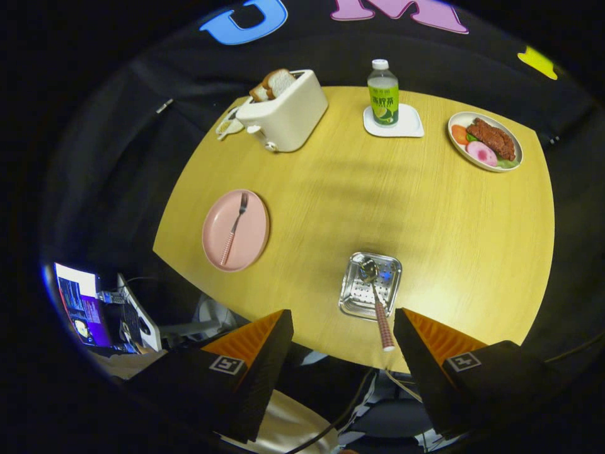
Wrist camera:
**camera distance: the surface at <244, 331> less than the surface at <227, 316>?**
yes

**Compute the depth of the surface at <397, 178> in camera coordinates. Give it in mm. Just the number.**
378

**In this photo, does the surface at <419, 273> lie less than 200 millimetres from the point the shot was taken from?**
no

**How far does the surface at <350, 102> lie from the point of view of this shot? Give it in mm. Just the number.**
498

